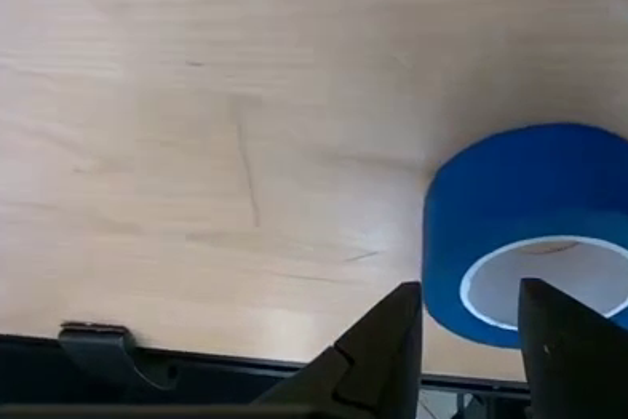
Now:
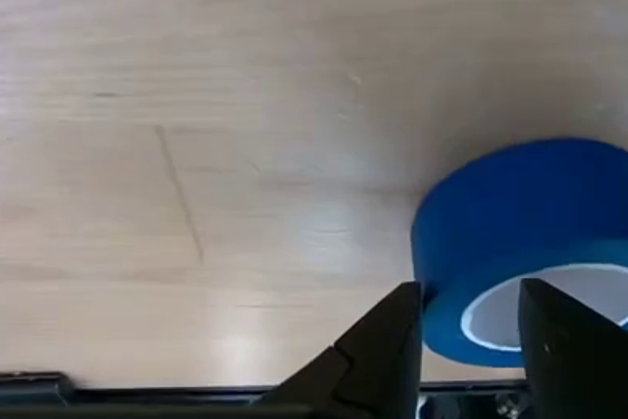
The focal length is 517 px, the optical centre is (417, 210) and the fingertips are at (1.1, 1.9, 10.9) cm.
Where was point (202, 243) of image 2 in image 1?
[259, 210]
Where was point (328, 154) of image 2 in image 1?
[369, 131]
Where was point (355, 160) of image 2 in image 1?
[390, 136]
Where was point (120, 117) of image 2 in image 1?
[208, 86]
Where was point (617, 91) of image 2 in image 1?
out of view
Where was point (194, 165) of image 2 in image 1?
[260, 134]
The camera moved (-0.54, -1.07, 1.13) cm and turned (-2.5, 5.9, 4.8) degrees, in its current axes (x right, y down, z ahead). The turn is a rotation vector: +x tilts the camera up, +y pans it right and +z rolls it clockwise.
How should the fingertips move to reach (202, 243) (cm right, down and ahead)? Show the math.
Match in image 1: (259, 210)
Lens distortion: small
With the camera's turn undone = (259, 210) rotated by (2.5, -5.9, -4.8) degrees = (198, 203)
Shift in y = 203 − 243 = -40 px
Pixels from centre = 203 − 210 = -7 px
Depth = (focal length × move down − pixels from centre × move ahead) / shift = (517 × (-1.07) − (-7) × 1.13) / (-40) = (-553.19 − (-7.91)) / (-40) = -545.28 / (-40) = 13.6 cm
Right of the camera = (x − centre x) × depth / focal length = (202 − 417) × 13.6 / 517 = -5.7 cm
Down from the camera = (y − centre y) × depth / focal length = (243 − 210) × 13.6 / 517 = 0.9 cm
Offset = (right, down, depth) − fingertips = (-5.7, 0.9, 13.6) − (1.1, 1.9, 10.9) = (-6.8, -1.0, 2.7) cm
Is that point where the fingertips would close? no
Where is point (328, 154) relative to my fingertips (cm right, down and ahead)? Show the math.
Match in image 1: (369, 131)
Lens distortion: small
With the camera's turn undone = (369, 131) rotated by (2.5, -5.9, -4.8) degrees = (306, 113)
Shift in y = 113 − 154 = -41 px
Pixels from centre = 113 − 210 = -97 px
Depth = (focal length × move down − pixels from centre × move ahead) / shift = (517 × (-1.07) − (-97) × 1.13) / (-41) = (-553.19 − (-109.61)) / (-41) = -443.58 / (-41) = 10.8 cm
Right of the camera = (x − centre x) × depth / focal length = (328 − 417) × 10.8 / 517 = -1.9 cm
Down from the camera = (y − centre y) × depth / focal length = (154 − 210) × 10.8 / 517 = -1.2 cm
Offset = (right, down, depth) − fingertips = (-1.9, -1.2, 10.8) − (1.1, 1.9, 10.9) = (-3.0, -3.1, -0.1) cm
Is that point where the fingertips would close? no
